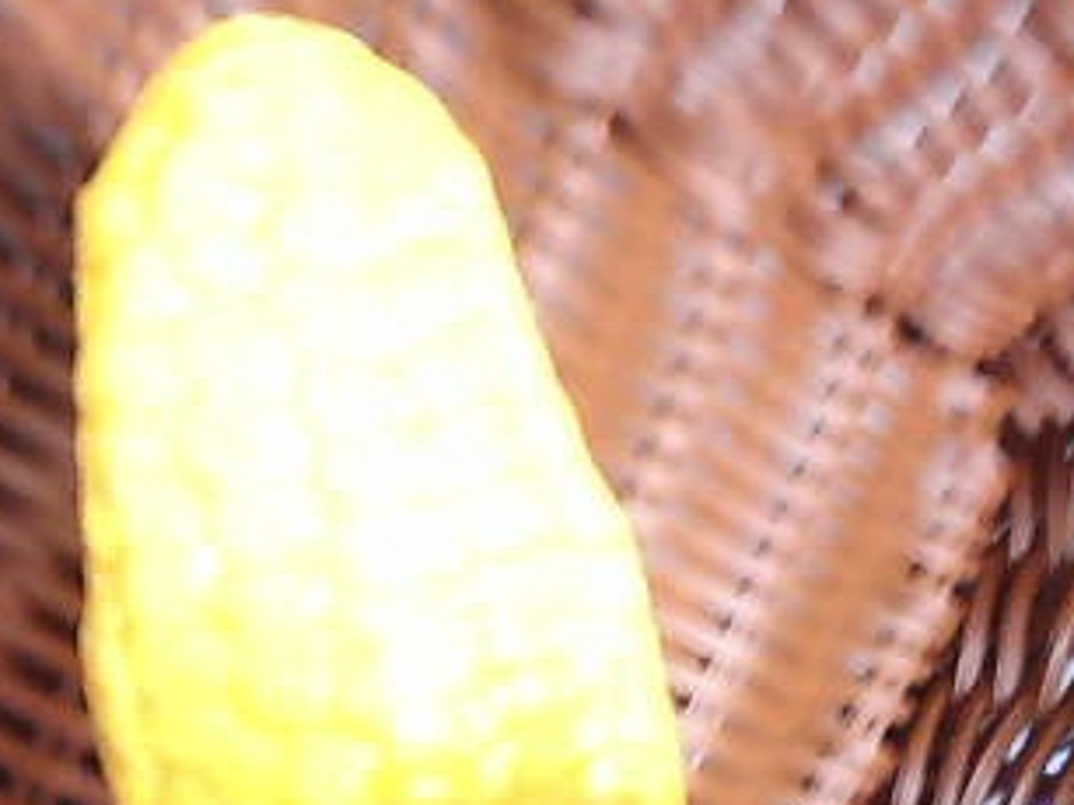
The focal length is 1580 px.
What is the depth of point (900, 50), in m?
0.186
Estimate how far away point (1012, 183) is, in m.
0.196
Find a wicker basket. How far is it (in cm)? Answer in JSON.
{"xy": [1012, 187], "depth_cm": 19.6}
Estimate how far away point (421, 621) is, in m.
0.100
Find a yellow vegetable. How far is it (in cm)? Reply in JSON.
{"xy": [376, 677], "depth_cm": 10.0}
